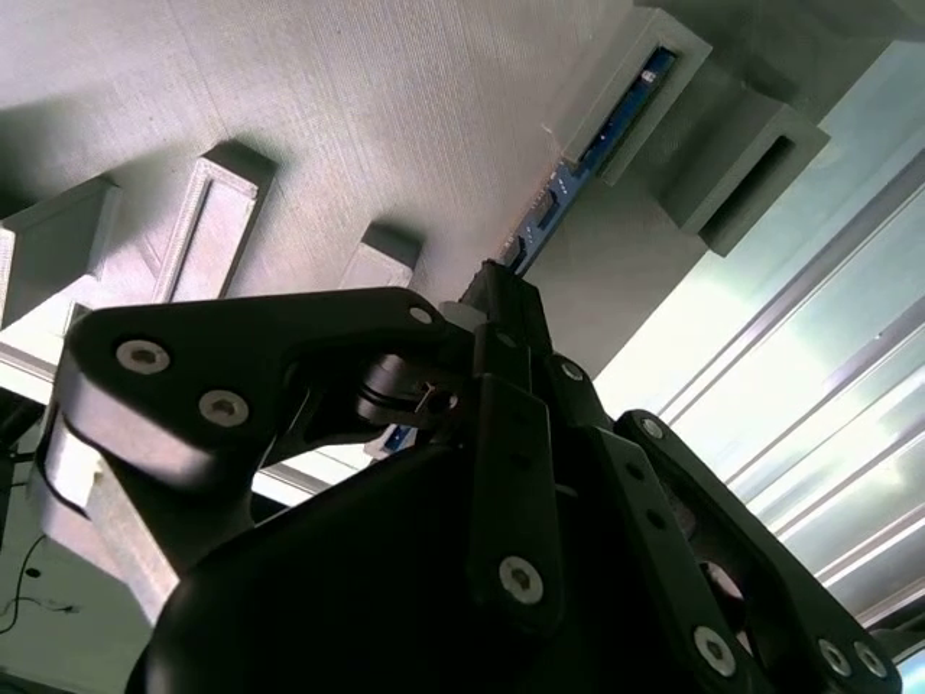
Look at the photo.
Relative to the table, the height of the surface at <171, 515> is 0.114 m.
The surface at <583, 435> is 0.083 m above the table.
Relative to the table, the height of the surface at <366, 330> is 0.072 m.
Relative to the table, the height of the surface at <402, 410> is 0.074 m.
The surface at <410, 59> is 0.000 m above the table.
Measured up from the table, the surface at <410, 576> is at 0.119 m.
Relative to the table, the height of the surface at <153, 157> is 0.000 m.
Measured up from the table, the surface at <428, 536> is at 0.112 m.
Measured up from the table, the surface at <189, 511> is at 0.113 m.
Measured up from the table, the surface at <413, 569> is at 0.117 m.
